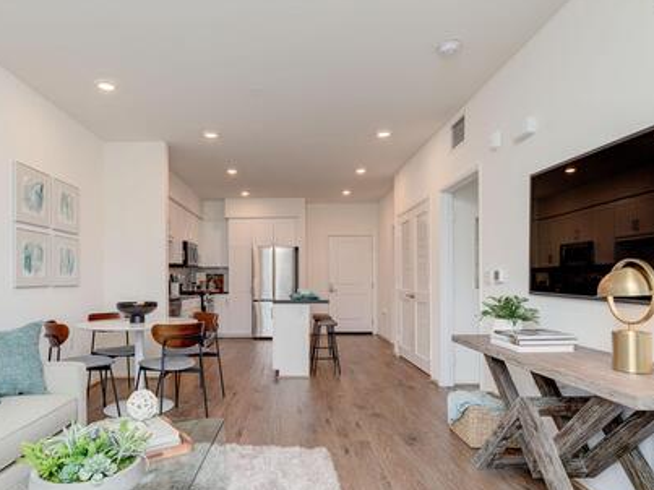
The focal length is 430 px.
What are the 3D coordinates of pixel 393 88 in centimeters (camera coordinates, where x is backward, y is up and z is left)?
(-373, 127, -52)

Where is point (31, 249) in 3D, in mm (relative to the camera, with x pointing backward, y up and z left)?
(-3368, -35, 2455)

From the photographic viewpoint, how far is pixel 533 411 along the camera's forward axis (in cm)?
203

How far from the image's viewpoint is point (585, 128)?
8.33ft

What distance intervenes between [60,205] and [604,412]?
4.27 meters

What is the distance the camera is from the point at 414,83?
3685 mm

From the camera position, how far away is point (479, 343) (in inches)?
104

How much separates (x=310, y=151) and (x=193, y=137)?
4.65 ft

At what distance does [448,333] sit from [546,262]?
1.96 meters

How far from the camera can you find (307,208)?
8.80 meters

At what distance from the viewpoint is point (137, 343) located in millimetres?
3361

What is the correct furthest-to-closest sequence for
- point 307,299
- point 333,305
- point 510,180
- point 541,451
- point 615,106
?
point 333,305 > point 307,299 > point 510,180 > point 615,106 > point 541,451

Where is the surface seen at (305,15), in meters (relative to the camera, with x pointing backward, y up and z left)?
(-2.68, 1.36, 0.14)

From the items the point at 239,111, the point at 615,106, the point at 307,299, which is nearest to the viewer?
the point at 615,106

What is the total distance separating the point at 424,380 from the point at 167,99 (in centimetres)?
388

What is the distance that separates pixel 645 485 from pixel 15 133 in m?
4.44

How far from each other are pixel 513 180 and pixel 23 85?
3.87m

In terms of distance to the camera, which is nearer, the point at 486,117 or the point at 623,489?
the point at 623,489

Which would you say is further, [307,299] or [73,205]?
[307,299]

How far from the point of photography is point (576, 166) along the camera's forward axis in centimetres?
256

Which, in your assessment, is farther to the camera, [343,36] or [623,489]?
[343,36]

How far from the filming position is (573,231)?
258 centimetres

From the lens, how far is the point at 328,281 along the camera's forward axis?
28.6 ft
